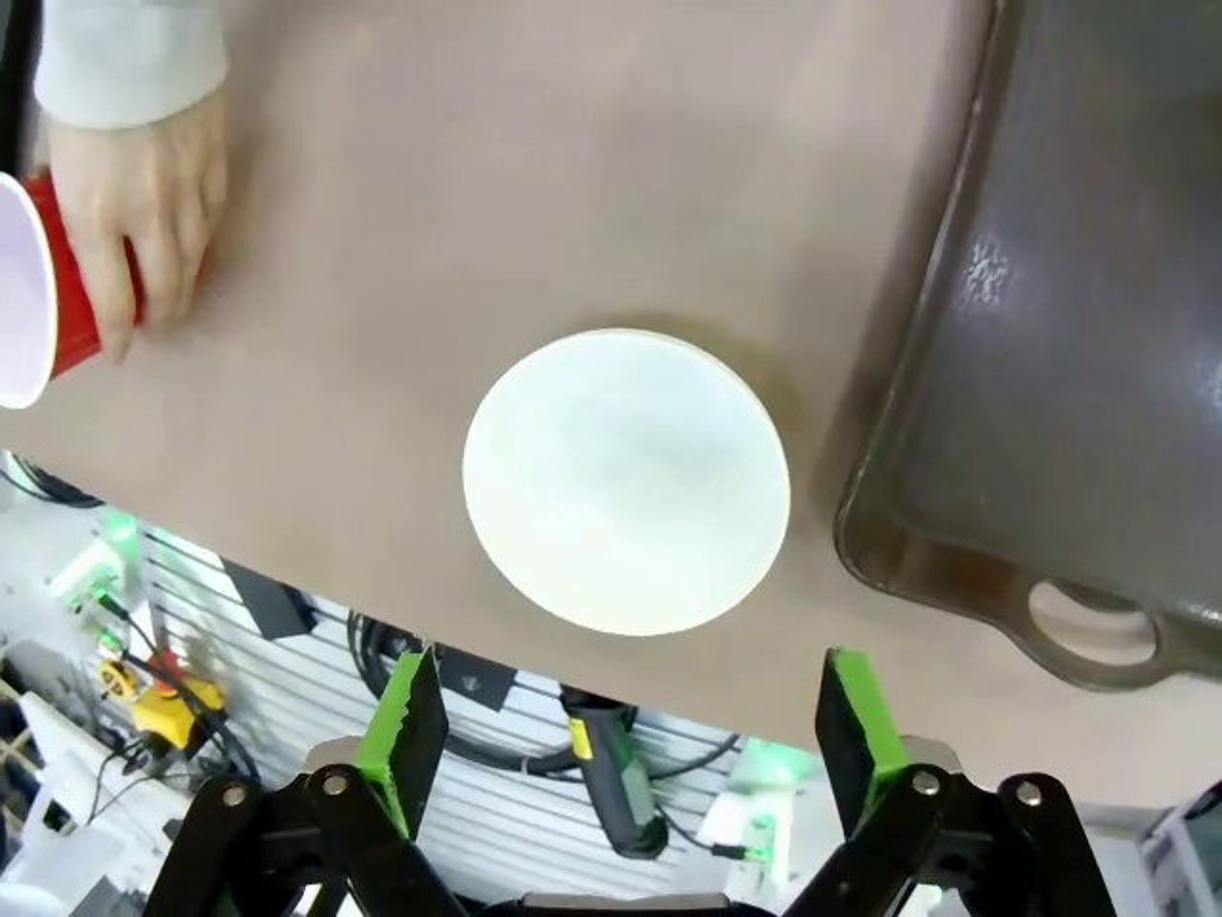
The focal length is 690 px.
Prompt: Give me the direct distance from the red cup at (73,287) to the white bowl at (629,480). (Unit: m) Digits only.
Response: 0.224

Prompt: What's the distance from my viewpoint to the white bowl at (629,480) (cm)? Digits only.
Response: 23.9

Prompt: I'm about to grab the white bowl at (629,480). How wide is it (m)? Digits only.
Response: 0.112

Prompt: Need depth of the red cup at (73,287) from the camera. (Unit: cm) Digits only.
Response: 19.5

